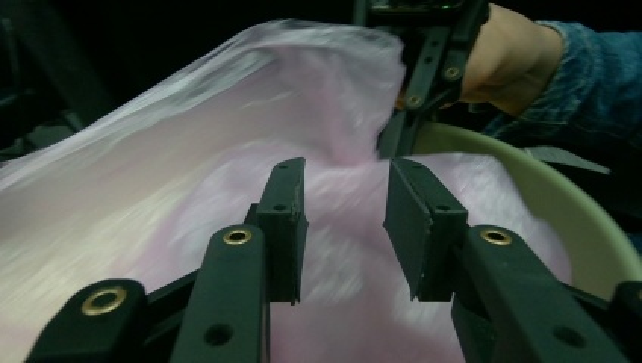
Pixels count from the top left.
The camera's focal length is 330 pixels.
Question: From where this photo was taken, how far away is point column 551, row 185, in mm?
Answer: I'd estimate 173 millimetres.

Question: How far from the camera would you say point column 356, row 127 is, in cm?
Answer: Roughly 16.1 centimetres from the viewpoint.

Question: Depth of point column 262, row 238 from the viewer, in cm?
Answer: Roughly 7.5 centimetres.

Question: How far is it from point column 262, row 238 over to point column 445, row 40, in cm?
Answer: roughly 14.3 centimetres

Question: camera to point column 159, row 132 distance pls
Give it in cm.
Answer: The depth is 16.6 centimetres.

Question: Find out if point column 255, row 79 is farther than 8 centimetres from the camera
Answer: Yes.

